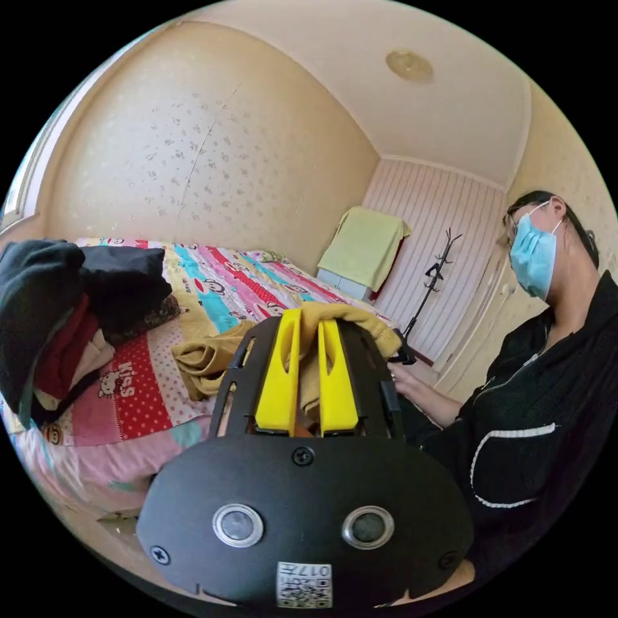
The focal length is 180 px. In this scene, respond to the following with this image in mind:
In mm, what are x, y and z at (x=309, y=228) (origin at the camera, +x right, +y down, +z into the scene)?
(-14, -1363, 2653)

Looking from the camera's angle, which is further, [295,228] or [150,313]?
[295,228]

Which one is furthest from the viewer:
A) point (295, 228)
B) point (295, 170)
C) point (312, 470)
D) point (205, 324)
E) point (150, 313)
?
point (295, 228)

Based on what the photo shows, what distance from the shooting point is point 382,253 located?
264.3 centimetres

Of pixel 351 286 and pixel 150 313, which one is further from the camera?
pixel 351 286

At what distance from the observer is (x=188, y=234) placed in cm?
153.8

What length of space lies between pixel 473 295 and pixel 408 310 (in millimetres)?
1211

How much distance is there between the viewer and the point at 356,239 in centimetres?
286.9

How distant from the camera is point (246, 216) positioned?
1.89 metres

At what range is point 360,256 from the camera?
9.284 ft

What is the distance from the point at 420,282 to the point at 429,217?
3.823 ft

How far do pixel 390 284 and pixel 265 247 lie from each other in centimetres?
223.7

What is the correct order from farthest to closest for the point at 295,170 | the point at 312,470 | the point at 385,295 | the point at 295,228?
the point at 385,295, the point at 295,228, the point at 295,170, the point at 312,470

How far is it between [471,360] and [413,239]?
7.536 feet

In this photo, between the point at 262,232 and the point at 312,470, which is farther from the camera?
the point at 262,232

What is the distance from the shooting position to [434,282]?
2.31 m

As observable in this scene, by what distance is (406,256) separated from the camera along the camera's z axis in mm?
2832

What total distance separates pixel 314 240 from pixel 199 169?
78.80 inches

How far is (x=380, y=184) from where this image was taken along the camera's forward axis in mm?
2833

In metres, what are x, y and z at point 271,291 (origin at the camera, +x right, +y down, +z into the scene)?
(-0.274, -0.162, 1.231)

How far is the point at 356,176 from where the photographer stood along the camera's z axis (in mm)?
2644

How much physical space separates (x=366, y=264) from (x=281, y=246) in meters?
1.37

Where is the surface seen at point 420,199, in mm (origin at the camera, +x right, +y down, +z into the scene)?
(1957, -2067, 2487)
